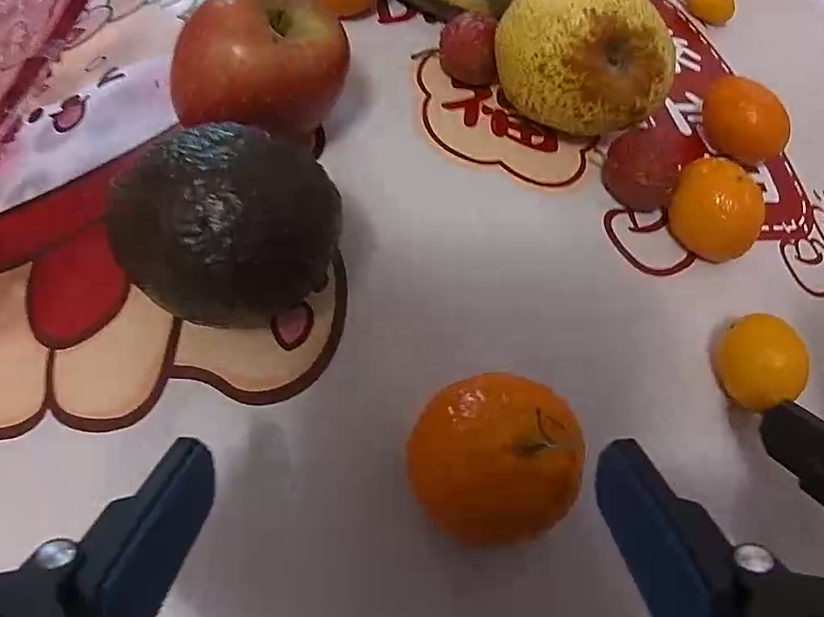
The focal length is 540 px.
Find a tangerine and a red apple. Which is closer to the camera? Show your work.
Tangerine: at (496, 449), depth ≈ 11.6 cm
Red apple: at (259, 55), depth ≈ 15.3 cm
Comparison: 11.6 < 15.3
Closer: tangerine
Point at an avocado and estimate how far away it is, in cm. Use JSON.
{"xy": [225, 220], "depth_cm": 12.4}
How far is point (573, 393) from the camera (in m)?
0.162
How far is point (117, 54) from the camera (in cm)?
22.2
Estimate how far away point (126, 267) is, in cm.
13.7
